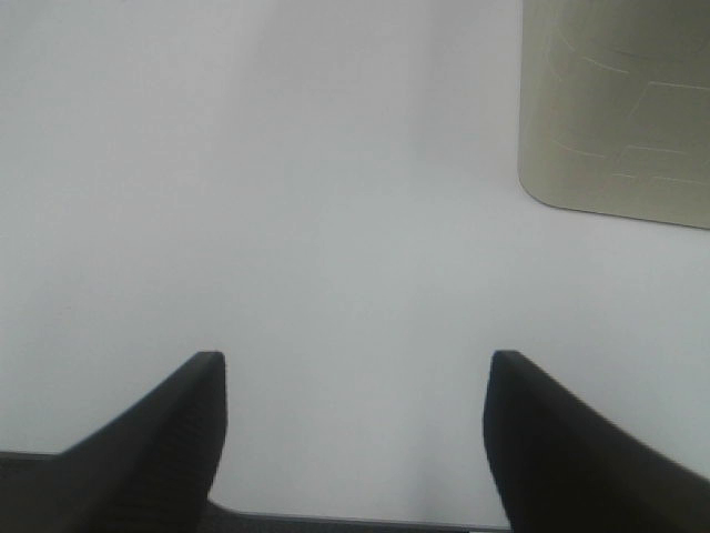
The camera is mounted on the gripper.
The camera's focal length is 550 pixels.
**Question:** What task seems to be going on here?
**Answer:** The task isn't clear, as the open gripper is over a mostly empty part of the surface and isn't holding anything.

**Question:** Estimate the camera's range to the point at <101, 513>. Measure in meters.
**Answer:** 0.064 meters.

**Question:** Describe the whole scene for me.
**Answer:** A plain white surface fills most of the view, with a smooth olive-beige object partly cut off at the top right. Two dark gripper fingers reach in from the bottom corners, and a dark area shows past the near edge of the surface.

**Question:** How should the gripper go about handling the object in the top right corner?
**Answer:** Move the camera to see all of it first, then close the fingers gently on a part that fits between them.

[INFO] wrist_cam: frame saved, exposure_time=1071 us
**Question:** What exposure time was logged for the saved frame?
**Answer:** 1071 us

